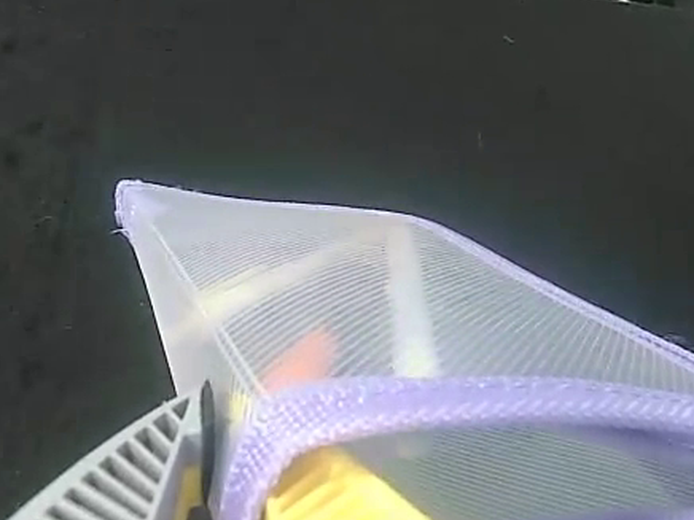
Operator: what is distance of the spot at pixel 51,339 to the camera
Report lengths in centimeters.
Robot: I'd say 25.7 cm.
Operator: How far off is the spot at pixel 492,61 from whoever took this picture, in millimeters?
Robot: 361 mm.
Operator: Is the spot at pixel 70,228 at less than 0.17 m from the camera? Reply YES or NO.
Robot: NO
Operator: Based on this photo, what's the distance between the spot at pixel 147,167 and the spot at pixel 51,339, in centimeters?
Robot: About 8.4 cm.
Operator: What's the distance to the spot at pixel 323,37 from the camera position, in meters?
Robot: 0.352 m, roughly.
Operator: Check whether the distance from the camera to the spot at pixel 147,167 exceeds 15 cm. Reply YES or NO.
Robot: YES
